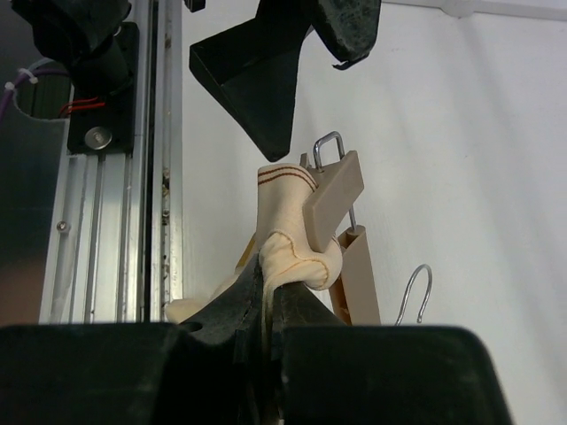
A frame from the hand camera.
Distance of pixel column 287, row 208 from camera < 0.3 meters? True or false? true
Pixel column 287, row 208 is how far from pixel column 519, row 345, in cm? About 33.6 centimeters apart.
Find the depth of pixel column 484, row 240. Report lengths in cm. Roughly 38.2 centimeters.
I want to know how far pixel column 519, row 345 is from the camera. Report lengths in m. 0.342 meters.
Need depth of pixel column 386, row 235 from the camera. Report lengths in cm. Pixel column 386, row 235 sits about 37.9 centimeters away.
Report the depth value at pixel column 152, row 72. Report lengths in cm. Estimated at 45.0 centimeters.
